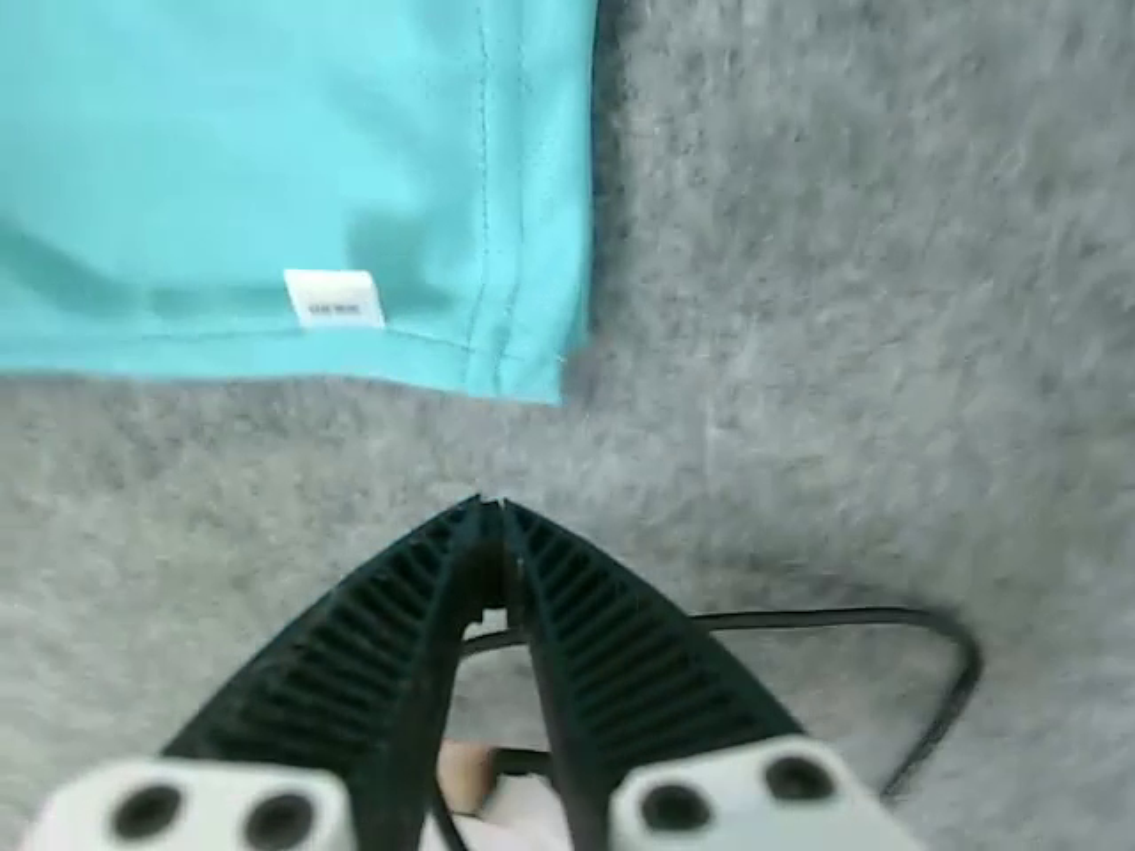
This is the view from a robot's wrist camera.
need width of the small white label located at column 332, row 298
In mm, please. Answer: 11 millimetres
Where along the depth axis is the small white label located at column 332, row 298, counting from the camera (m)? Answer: 0.153 metres
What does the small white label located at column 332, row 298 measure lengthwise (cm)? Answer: 1.7 centimetres
